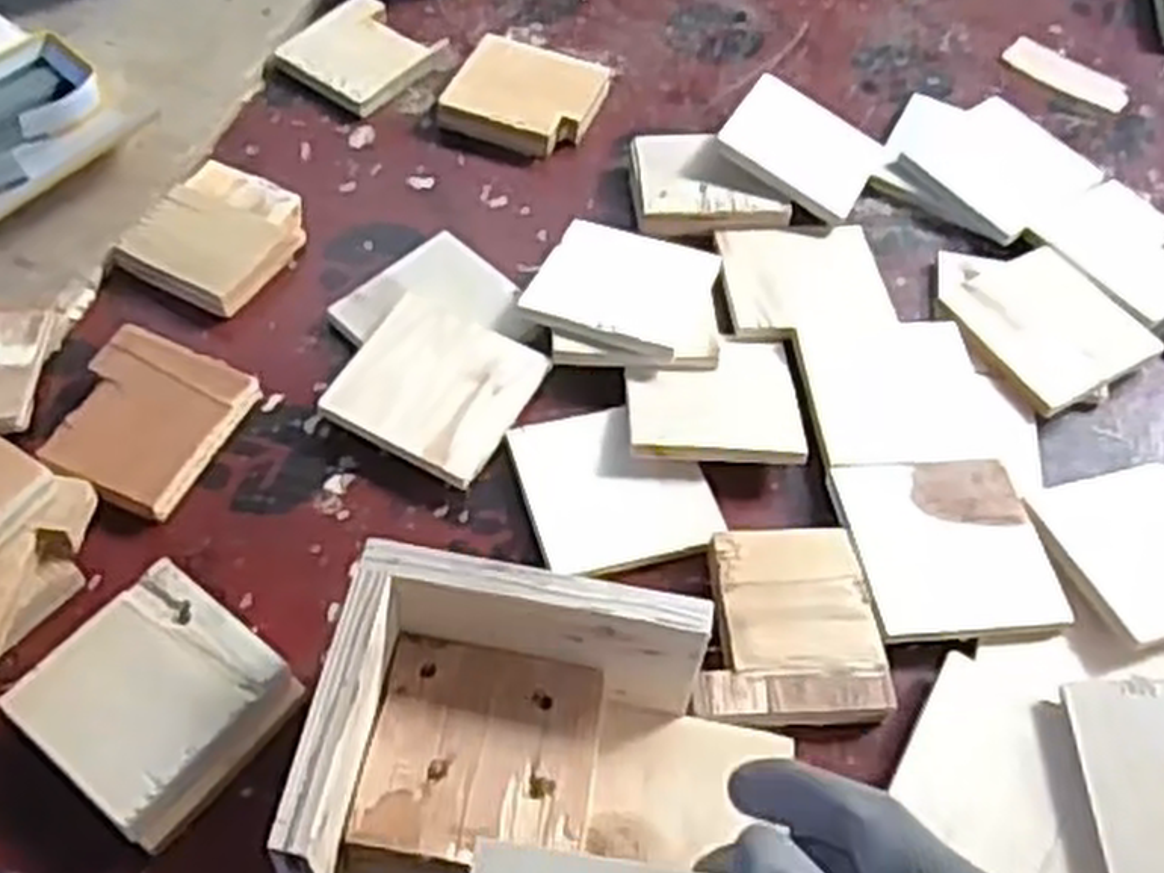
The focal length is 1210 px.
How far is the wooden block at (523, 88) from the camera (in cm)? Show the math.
Edges: (451, 77), (594, 118)
Physical size ≈ 9.8 cm
Size in the image = sqrt((594 - 451)^2 + (118 - 77)^2) = 149 px
Depth = focal length * physical size / size in the image = 1210 * 9.8 / 149 = 79.6 cm
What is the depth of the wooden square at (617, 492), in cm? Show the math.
Edges: (528, 515), (701, 468)
Physical size ≈ 9.1 cm
Size in the image = sqrt((701 - 528)^2 + (515 - 468)^2) = 179 px
Depth = focal length * physical size / size in the image = 1210 * 9.1 / 179 = 61.5 cm
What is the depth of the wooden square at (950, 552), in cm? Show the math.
Edges: (829, 470), (1072, 622)
Physical size ≈ 14.0 cm
Size in the image = sqrt((1072 - 829)^2 + (622 - 470)^2) = 287 px
Depth = focal length * physical size / size in the image = 1210 * 14.0 / 287 = 59.0 cm
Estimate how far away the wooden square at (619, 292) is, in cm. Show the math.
Edges: (528, 284), (717, 337)
Physical size ≈ 11.0 cm
Size in the image = sqrt((717 - 528)^2 + (337 - 284)^2) = 196 px
Depth = focal length * physical size / size in the image = 1210 * 11.0 / 196 = 67.9 cm
